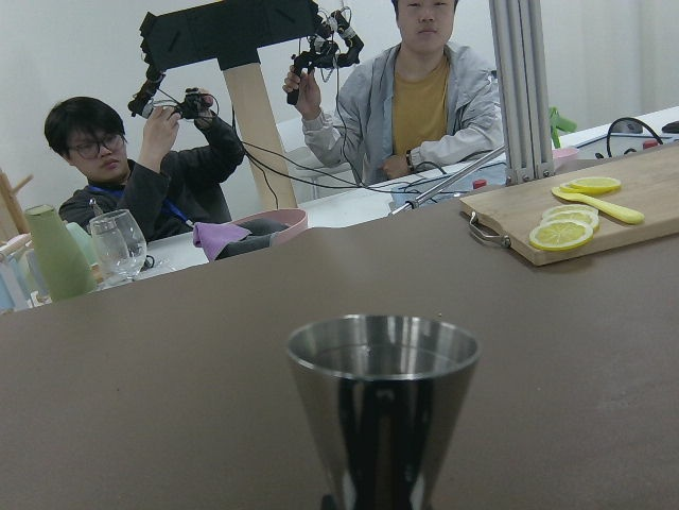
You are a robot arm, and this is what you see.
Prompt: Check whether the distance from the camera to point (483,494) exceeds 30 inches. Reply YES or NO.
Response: NO.

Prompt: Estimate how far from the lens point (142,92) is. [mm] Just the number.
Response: 1270

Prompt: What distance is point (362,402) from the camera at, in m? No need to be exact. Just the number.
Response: 0.13

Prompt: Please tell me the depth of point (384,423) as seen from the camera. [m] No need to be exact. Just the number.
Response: 0.14

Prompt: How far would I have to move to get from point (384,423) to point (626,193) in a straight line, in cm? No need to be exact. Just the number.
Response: 56

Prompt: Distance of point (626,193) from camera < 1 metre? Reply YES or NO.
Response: YES.

